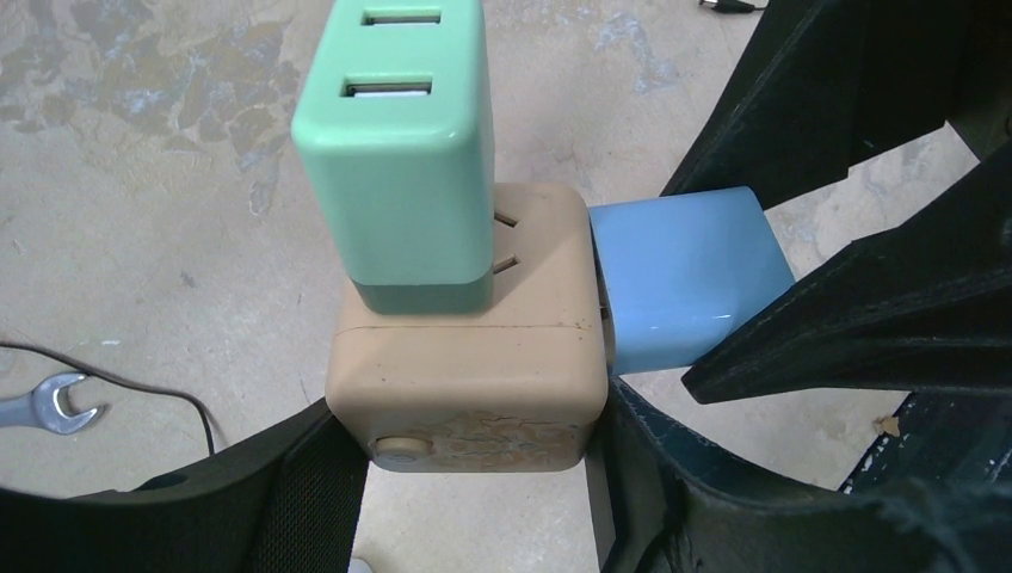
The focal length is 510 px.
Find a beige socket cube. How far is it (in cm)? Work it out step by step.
Pixel: (469, 393)
Endpoints: (338, 327), (600, 327)
Size in the image = 600 − 338 = 262 px
Real size ≈ 5.1 cm
Depth = focal length × real size / size in the image = 510 × 5.1 / 262 = 9.9 cm
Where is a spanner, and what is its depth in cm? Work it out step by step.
Pixel: (32, 411)
Endpoints: (50, 376), (50, 431)
Size in the image = 431 − 376 = 55 px
Real size ≈ 2.9 cm
Depth = focal length × real size / size in the image = 510 × 2.9 / 55 = 26.9 cm
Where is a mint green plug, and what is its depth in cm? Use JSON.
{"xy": [392, 122], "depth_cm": 6.6}
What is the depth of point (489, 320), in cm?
10.0
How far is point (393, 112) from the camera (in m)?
0.07
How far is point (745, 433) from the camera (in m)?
0.30
